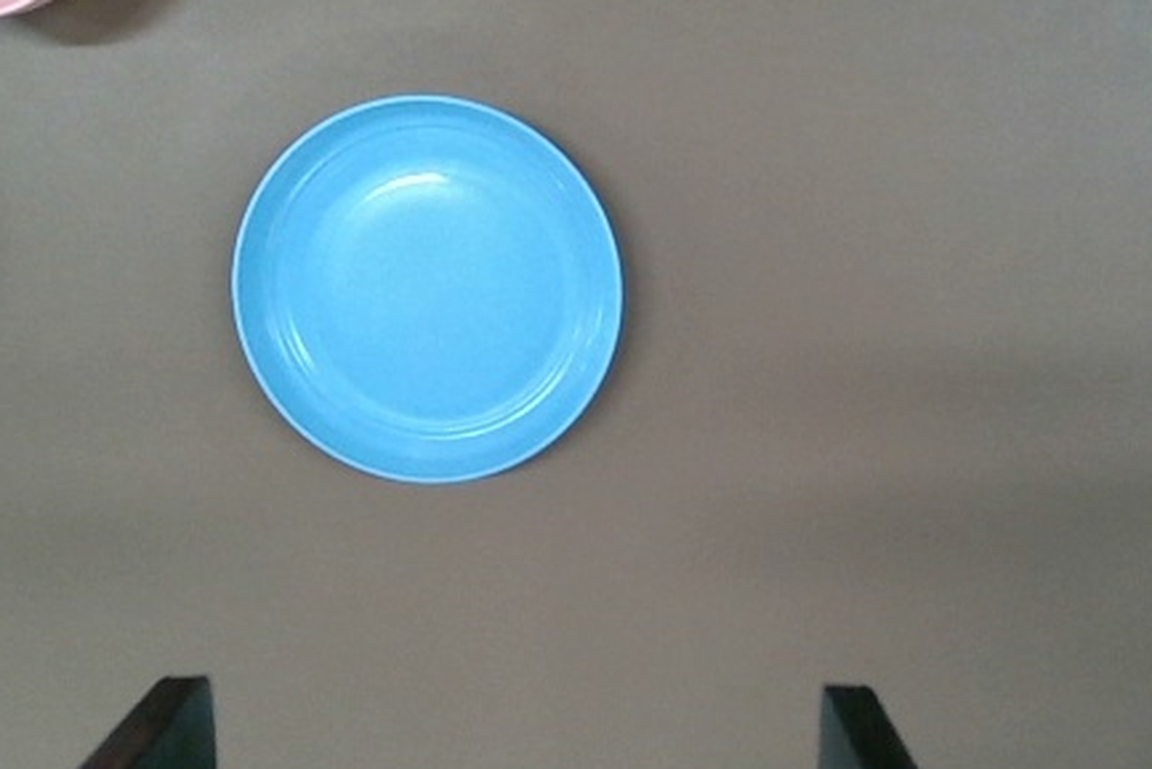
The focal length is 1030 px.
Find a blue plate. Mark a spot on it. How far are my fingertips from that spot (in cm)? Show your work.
Where the fingertips would meet: at (527, 708), depth ≈ 16.4 cm
Blue plate: at (424, 256), depth ≈ 53.7 cm
Ahead = object depth − fingertip depth = 53.7 − 16.4 = 37.3 cm
Right of the fingertips ≈ -7.8 cm
Down from the fingertips ≈ -10.0 cm
Total distance = √(ahead² + right² + down²) = √(37.3² + (-7.8)² + (-10.0)²) = 39.4 cm
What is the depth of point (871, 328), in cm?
54.3
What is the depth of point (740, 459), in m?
0.56
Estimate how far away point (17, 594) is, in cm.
57.9
